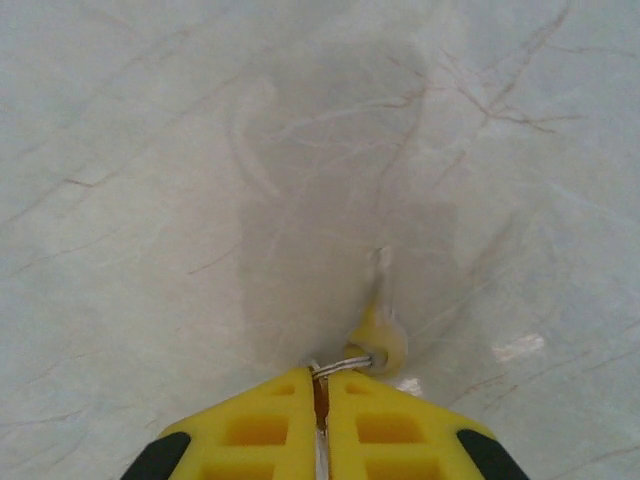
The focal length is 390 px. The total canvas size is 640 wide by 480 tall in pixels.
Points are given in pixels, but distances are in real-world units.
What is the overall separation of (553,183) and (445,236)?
0.93 inches

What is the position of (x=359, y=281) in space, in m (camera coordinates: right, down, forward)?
(0.010, 0.009, 0.088)

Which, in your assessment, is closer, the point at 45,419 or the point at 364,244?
the point at 364,244

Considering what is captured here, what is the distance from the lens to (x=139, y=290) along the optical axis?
9.3cm

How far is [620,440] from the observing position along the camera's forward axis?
0.10m

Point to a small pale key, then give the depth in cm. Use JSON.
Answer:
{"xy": [379, 339], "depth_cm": 9.2}

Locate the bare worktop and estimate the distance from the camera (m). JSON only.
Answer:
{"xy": [151, 150], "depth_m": 0.082}

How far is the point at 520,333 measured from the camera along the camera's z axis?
0.295 feet

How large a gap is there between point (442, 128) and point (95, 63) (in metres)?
0.07

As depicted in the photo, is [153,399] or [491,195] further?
[153,399]

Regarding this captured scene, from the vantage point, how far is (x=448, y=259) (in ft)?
0.28

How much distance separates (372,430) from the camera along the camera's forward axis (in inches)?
2.85

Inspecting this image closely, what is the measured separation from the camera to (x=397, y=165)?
3.14 inches

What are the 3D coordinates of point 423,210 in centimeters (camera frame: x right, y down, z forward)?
(2.3, -0.6, 8.2)

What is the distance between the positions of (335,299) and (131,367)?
0.06 m

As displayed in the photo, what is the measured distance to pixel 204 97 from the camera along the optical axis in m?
0.08

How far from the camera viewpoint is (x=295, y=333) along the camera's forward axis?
0.308 ft

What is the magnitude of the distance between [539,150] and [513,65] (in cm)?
1.7
